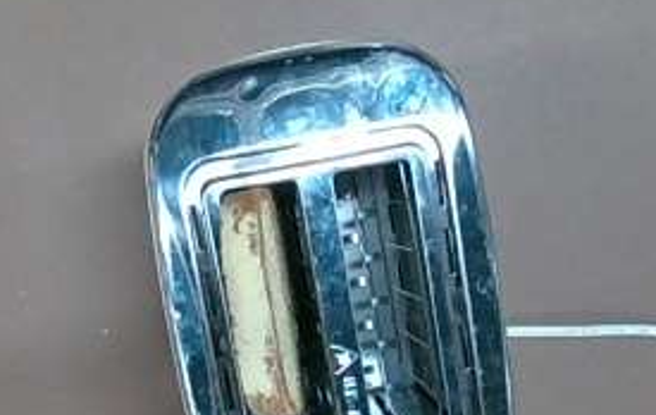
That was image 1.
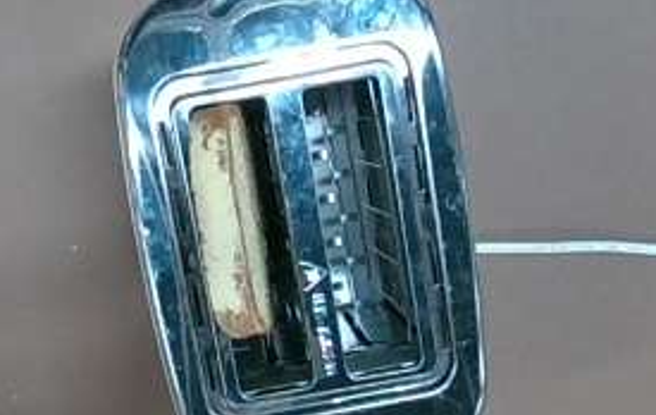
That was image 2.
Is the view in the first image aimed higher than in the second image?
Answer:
Yes.
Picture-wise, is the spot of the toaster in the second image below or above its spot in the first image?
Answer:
Above.
